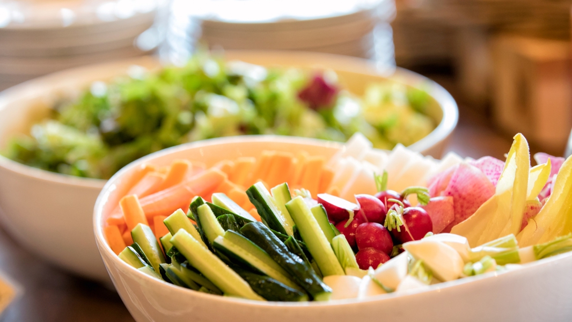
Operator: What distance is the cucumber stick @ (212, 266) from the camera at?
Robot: 50.2 cm
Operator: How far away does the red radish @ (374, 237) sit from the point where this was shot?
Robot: 53.2 cm
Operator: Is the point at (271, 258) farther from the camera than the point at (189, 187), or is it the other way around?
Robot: The point at (189, 187)
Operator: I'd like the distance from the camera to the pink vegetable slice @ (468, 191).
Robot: 57.3 cm
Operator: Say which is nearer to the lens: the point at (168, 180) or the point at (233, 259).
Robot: The point at (233, 259)
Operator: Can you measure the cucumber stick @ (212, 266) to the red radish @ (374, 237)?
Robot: 10.9 cm
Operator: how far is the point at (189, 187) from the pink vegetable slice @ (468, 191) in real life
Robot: 21.3 cm
